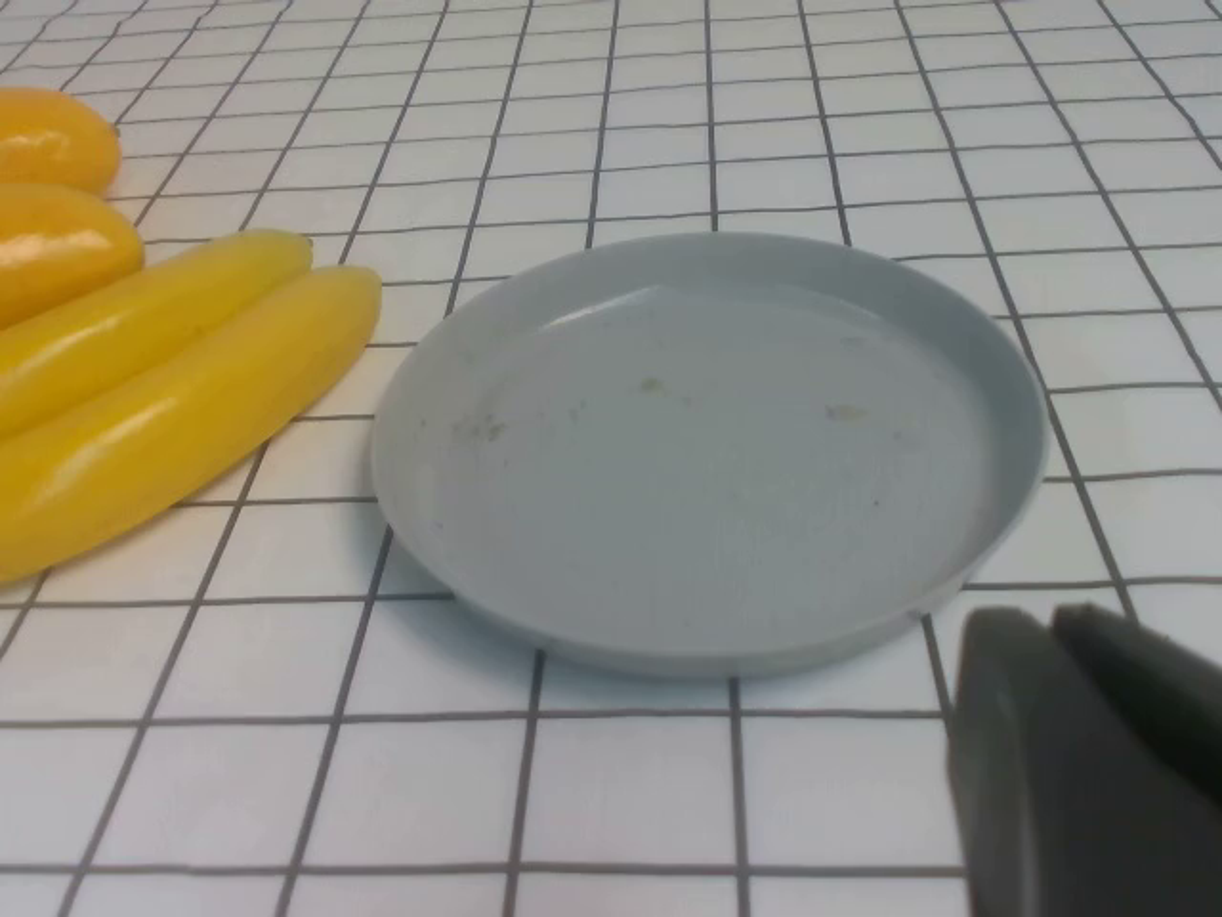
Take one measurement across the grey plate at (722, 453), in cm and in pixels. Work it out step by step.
Physical size ≈ 18.8 cm
Edges: (373, 454), (1045, 454)
Size in pixels = 1045 - 373 = 672 px
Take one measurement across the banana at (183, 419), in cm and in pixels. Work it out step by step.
Physical size ≈ 3.8 cm
Edges: (155, 367), (215, 476)
Size in pixels = sqrt((215 - 155)^2 + (476 - 367)^2) = 124 px
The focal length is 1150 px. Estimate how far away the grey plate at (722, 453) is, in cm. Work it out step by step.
Distance from the camera = focal length * physical size / size in pixels = 1150 * 18.8 / 672 = 32.2 cm
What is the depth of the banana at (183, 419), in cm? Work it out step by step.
Distance from the camera = focal length * physical size / size in pixels = 1150 * 3.8 / 124 = 35.2 cm
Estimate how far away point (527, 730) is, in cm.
28.3
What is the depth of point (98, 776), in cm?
28.6
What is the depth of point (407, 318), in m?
0.425
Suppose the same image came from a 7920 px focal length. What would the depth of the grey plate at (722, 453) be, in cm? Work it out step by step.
Distance from the camera = focal length * physical size / size in pixels = 7920 * 18.8 / 672 = 221.6 cm
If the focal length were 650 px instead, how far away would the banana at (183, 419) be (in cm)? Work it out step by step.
Distance from the camera = focal length * physical size / size in pixels = 650 * 3.8 / 124 = 19.9 cm
